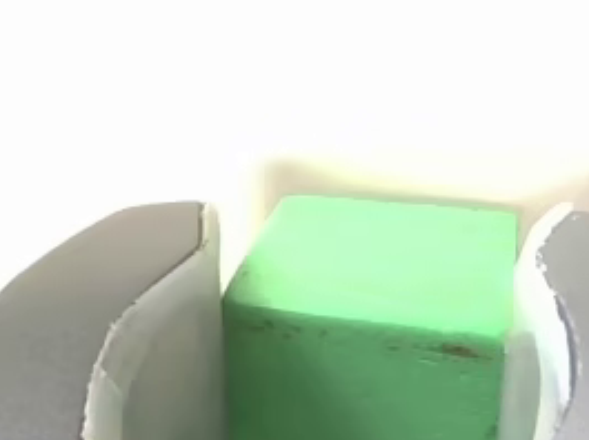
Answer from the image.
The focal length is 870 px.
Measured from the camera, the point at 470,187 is 0.156 m away.
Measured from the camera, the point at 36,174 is 0.176 m away.
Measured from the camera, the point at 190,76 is 0.160 m away.
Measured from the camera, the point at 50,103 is 0.169 m away.
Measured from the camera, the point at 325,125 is 0.158 m away.
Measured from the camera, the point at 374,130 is 0.156 m away.
